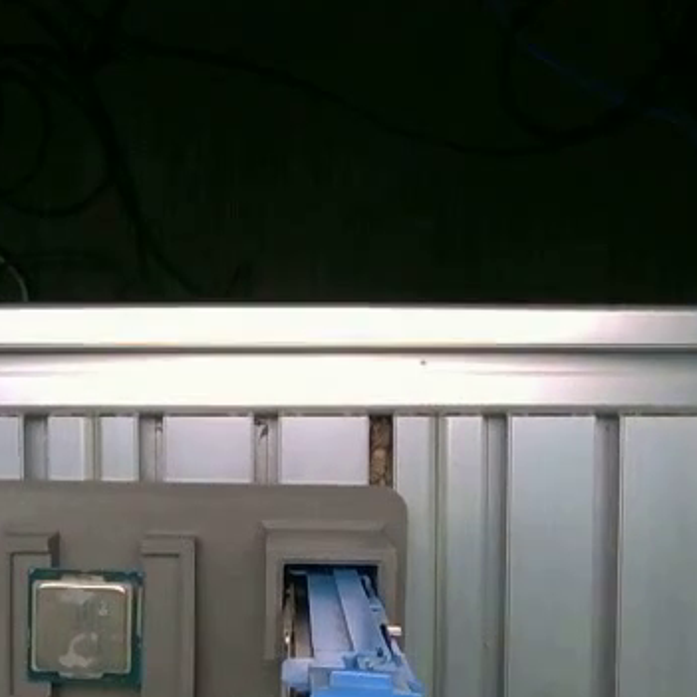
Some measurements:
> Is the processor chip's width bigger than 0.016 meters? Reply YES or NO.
YES.
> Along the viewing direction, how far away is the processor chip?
0.252 meters.
